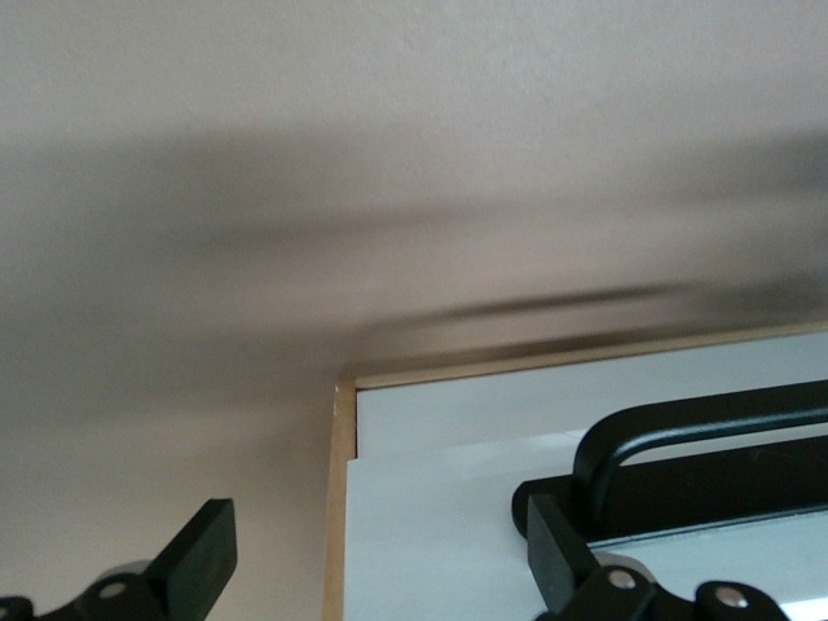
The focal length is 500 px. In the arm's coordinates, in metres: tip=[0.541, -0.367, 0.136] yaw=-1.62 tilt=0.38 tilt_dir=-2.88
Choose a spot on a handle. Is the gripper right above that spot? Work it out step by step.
Handle: at (642, 427)
Where the gripper would land: (370, 322)
Gap right in the picture ≈ 0.085 m
Gap up in the picture ≈ 0.022 m (as if seen from straight overhead; perspective puts the point's pixel below the landing spot)
Picture right, in the arm's axes = (cos(yaw), sin(yaw)) = (cos(-1.62), sin(-1.62)) = (-0.049, -0.999)
Picture up, in the arm's axes = (-sin(yaw), cos(yaw)) = (0.999, -0.049)
Move = gap right × picture right + gap up × picture up = 0.085 × (-0.049, -0.999) + 0.022 × (0.999, -0.049) = (0.018, -0.086) m
Goal = tip + move = (0.541, -0.367) + (0.018, -0.086) = (0.559, -0.453) m
Distance to move = √(0.018² + (-0.086)²) = 0.088 m
Lined up (within 0.02 m)? 0.088 ≥ 0.02, so no
